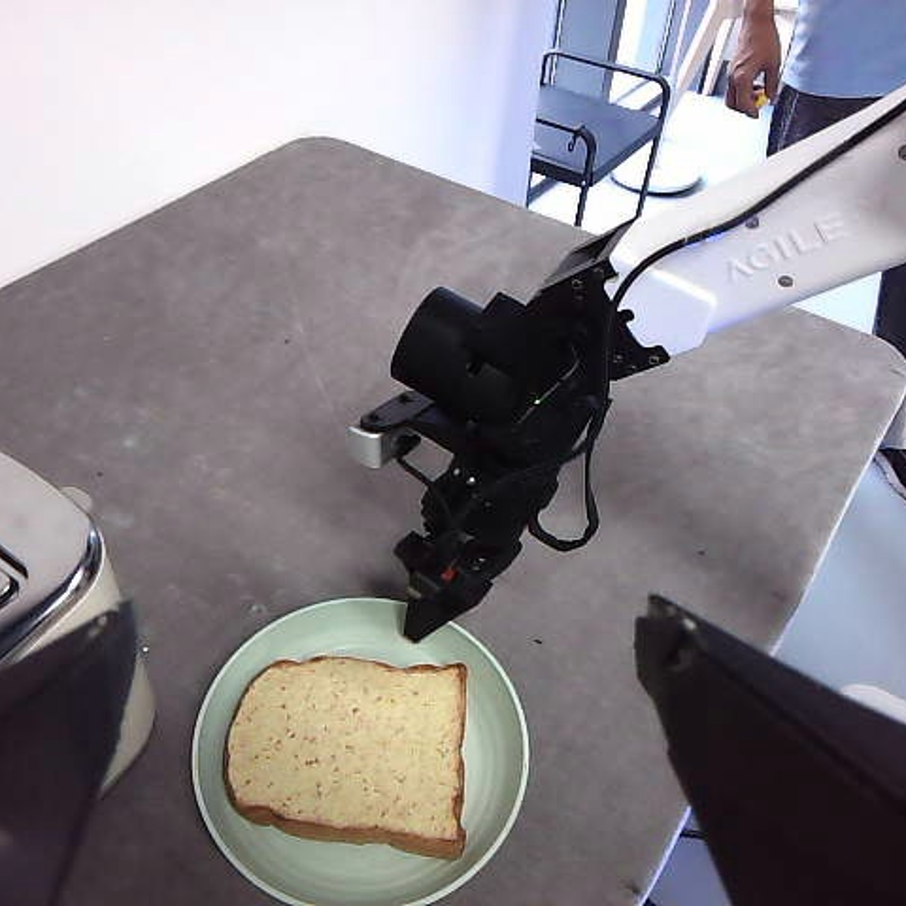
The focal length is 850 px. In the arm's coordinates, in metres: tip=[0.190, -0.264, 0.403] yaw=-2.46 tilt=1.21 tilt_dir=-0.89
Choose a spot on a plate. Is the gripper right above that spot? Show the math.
Plate: at (302, 872)
Going straight down, the gripper lands: below the picture
Gap right in the picture ≈ -0.046 m
Gap up in the picture ≈ 0.124 m
Picture right, in the arm's axes = (cos(yaw), sin(yaw)) = (cos(-2.46), sin(-2.46)) = (-0.777, -0.630)
Picture up, in the arm's axes = (-sin(yaw), cos(yaw)) = (0.630, -0.777)
Move = gap right · picture right + gap up · picture up = -0.046 · (-0.777, -0.630) + 0.124 · (0.630, -0.777) = (0.114, -0.067) m
Goal = tip + move = (0.190, -0.264) + (0.114, -0.067) = (0.304, -0.331) m
Length of the move = √(0.114² + (-0.067)²) = 0.132 m
Lined up (within 0.02 m)? 0.132 ≥ 0.02, so no
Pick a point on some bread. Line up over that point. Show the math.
Bread: at (344, 746)
Going straight down, the gripper lands: below the picture
Gap right in the picture ≈ -0.026 m
Gap up in the picture ≈ 0.191 m
Picture right, in the arm's axes = (cos(yaw), sin(yaw)) = (cos(-2.46), sin(-2.46)) = (-0.777, -0.630)
Picture up, in the arm's axes = (-sin(yaw), cos(yaw)) = (0.630, -0.777)
Move = gap right · picture right + gap up · picture up = -0.026 · (-0.777, -0.630) + 0.191 · (0.630, -0.777) = (0.141, -0.132) m
Goal = tip + move = (0.190, -0.264) + (0.141, -0.132) = (0.331, -0.396) m
Length of the move = √(0.141² + (-0.132)²) = 0.193 m
Lined up before the move (within 0.02 m)? 0.193 ≥ 0.02, so no
